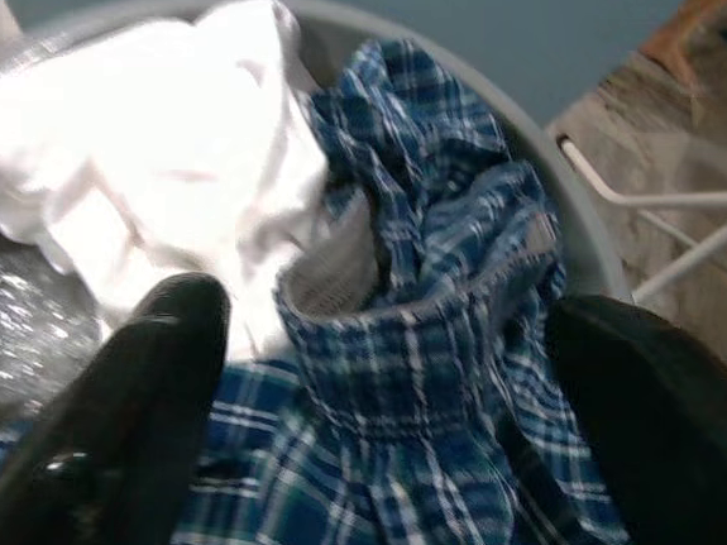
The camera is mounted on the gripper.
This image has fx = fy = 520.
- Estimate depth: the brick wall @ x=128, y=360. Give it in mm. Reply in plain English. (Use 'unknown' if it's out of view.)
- unknown
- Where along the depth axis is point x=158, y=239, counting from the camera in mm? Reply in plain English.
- The camera sees point x=158, y=239 at a depth of 199 mm.
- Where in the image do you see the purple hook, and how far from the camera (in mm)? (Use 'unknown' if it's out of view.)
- unknown
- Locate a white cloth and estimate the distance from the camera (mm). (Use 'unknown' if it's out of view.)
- x=168, y=165, 202 mm
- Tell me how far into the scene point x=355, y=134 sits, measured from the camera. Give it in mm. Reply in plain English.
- Relative to the camera, point x=355, y=134 sits at a depth of 205 mm.
